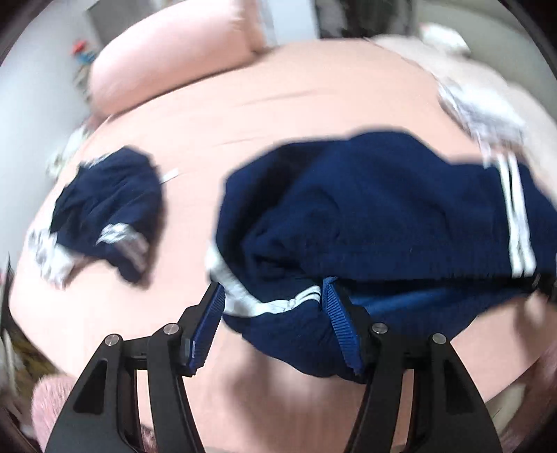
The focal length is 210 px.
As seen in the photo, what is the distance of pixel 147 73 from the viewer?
55.9 cm

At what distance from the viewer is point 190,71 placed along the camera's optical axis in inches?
23.85

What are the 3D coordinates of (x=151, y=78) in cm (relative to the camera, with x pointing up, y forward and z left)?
(60.9, 58.5, 48.7)

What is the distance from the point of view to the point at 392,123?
32.8 centimetres

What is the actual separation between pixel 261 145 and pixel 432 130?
341 mm

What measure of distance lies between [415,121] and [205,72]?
736mm

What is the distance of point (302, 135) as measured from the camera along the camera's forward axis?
34.0 centimetres

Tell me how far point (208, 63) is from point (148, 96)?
29.1 cm

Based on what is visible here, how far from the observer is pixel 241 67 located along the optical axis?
0.651 meters

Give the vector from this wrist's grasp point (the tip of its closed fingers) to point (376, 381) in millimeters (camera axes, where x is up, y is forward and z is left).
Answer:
(-12, -80, -32)

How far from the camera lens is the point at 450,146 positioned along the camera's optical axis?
27.8cm

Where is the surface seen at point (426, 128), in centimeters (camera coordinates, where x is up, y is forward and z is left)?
(20.7, 31.0, -30.4)

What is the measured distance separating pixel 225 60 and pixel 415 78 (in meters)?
0.674

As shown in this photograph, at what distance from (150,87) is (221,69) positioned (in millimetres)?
303

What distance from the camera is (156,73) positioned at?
569 millimetres

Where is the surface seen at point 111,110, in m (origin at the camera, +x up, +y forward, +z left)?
(0.546, 0.641, 0.735)

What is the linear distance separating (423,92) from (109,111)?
1.195 metres

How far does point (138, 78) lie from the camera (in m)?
0.565

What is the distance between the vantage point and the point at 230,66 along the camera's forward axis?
0.629 meters
